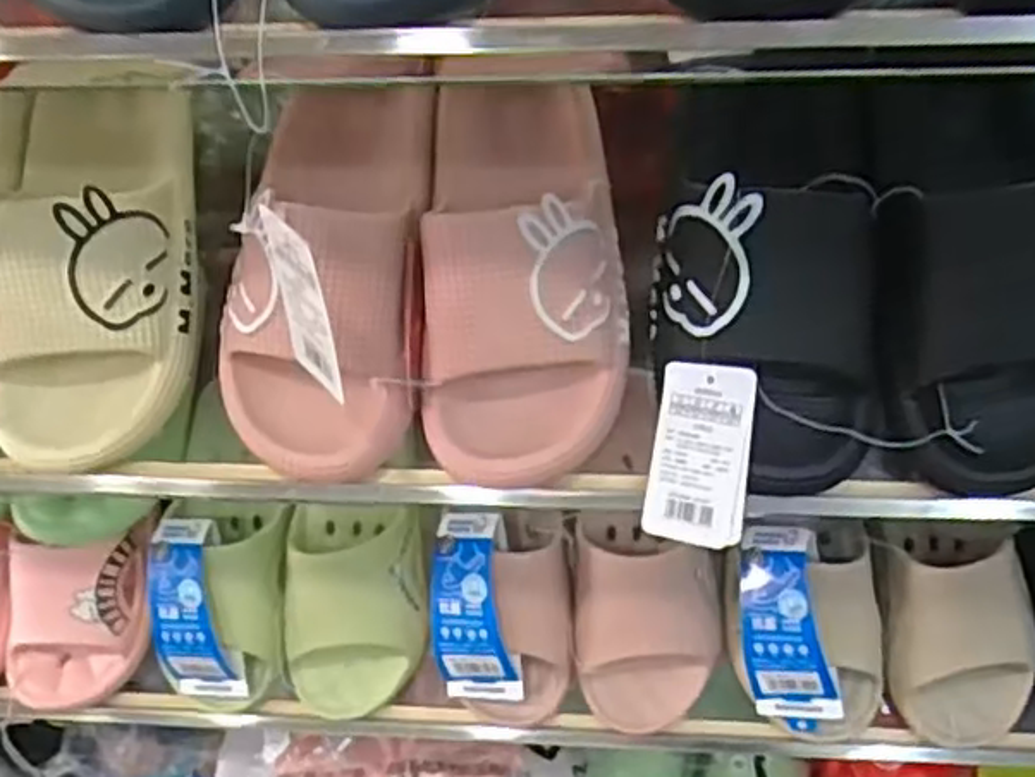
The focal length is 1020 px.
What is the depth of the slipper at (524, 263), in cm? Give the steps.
Edge pixels: (524, 84), (524, 485)
Actual size parallel to the image plane: about 21.2 cm
Size in pixels = 485 - 84 = 401 px
Depth = focal length * actual size / size in pixels = 1020 * 21.2 / 401 = 53.9 cm
